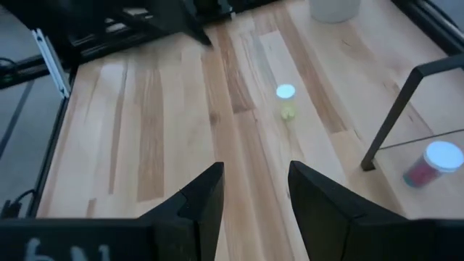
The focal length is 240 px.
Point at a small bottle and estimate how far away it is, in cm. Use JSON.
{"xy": [440, 162], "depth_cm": 20.1}
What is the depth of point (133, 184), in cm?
38.2
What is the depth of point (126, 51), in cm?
58.5
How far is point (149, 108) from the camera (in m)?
0.463
